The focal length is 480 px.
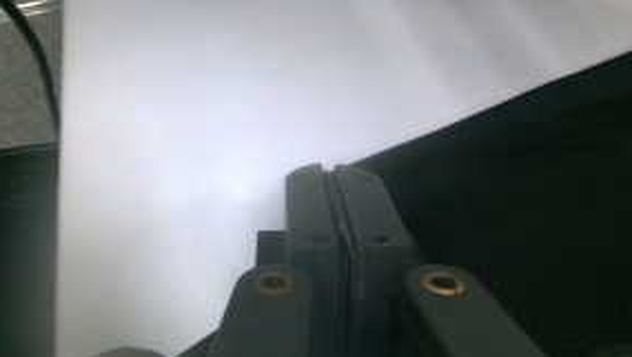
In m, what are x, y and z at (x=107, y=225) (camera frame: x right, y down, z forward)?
(-0.044, 0.010, 0.099)

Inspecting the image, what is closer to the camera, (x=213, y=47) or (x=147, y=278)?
(x=147, y=278)

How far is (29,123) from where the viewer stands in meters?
0.95

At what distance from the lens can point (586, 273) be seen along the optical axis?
122 millimetres

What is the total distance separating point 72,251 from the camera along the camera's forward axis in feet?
0.31

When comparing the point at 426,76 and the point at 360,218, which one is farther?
the point at 426,76

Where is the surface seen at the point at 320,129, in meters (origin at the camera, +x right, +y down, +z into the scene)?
(0.001, -0.013, 0.125)

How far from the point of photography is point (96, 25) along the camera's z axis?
153 millimetres

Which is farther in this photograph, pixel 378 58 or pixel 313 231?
pixel 378 58

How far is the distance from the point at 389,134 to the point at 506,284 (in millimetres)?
48

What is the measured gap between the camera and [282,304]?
0.220ft

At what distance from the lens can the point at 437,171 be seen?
136mm

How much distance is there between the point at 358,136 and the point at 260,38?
46 mm

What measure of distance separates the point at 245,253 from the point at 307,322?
0.04 metres

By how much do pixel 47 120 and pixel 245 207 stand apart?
3.317 ft

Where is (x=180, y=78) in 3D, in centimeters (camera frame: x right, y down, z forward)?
(-3.9, -2.9, 13.6)

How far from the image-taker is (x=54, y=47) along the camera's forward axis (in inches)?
40.44

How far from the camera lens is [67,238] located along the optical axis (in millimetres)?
96

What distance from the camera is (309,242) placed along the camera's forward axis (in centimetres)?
7.8

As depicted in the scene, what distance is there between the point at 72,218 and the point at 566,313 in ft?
0.37

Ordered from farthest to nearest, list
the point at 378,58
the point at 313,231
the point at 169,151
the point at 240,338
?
the point at 378,58 → the point at 169,151 → the point at 313,231 → the point at 240,338

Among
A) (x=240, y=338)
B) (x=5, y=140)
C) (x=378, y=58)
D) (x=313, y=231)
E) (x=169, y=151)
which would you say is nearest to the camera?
(x=240, y=338)

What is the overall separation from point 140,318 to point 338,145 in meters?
0.06
